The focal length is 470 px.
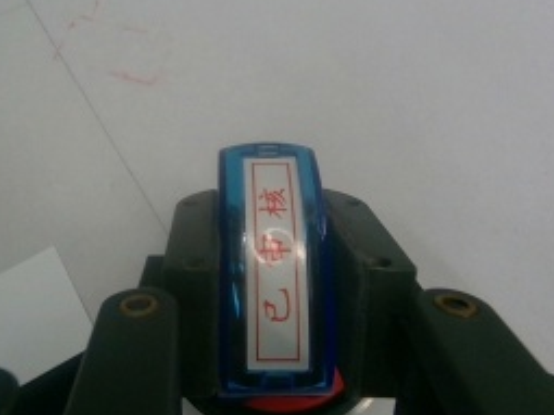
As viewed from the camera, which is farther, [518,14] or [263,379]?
[518,14]

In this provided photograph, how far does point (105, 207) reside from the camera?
154 millimetres

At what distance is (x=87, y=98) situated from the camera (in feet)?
0.56

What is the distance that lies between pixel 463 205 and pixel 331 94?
0.06m

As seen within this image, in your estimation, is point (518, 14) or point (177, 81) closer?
point (177, 81)

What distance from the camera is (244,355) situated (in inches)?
3.04

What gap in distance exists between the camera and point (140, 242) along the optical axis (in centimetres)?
15.1

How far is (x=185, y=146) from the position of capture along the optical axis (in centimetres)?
16.6

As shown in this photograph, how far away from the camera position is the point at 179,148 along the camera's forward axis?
0.17m

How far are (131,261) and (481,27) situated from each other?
0.17 meters

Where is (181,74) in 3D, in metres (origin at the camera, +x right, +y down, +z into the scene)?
(-0.037, -0.051, 0.177)

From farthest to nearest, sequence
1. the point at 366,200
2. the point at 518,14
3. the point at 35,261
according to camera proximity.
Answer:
the point at 518,14, the point at 366,200, the point at 35,261

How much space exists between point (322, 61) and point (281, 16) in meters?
0.03

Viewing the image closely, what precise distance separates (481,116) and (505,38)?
41mm

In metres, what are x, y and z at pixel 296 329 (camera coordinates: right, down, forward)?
(0.003, 0.020, 0.078)

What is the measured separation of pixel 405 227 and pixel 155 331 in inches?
4.58

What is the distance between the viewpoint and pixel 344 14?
7.71 inches

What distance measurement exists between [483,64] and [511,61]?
0.038 feet

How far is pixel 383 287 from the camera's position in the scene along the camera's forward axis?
2.93 inches

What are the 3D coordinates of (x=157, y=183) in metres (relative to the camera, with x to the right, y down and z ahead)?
(-0.041, -0.008, 0.159)

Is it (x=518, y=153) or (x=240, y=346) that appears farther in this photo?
(x=518, y=153)

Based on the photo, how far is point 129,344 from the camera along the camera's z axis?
0.195ft

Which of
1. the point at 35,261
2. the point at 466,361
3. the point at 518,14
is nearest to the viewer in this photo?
the point at 466,361
